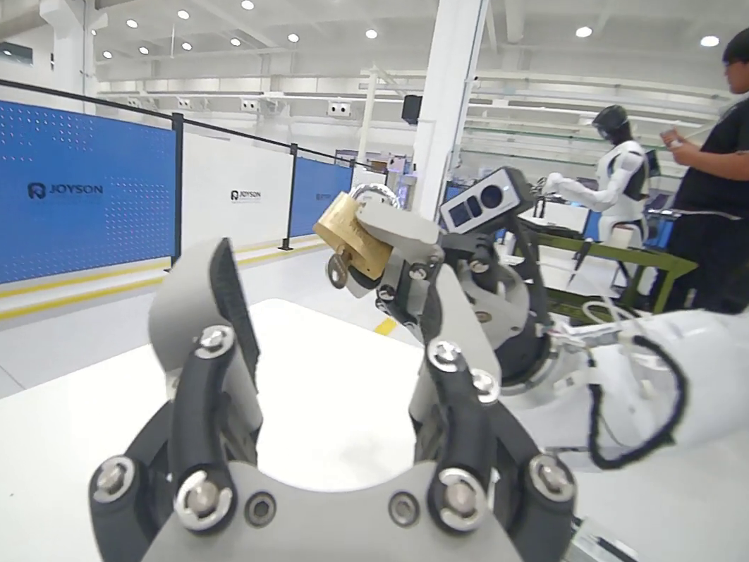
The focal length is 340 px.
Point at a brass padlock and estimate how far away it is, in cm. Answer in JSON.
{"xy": [360, 252], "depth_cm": 18.7}
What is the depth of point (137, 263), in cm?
233.8
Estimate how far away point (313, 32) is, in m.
6.079
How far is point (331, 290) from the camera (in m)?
2.809
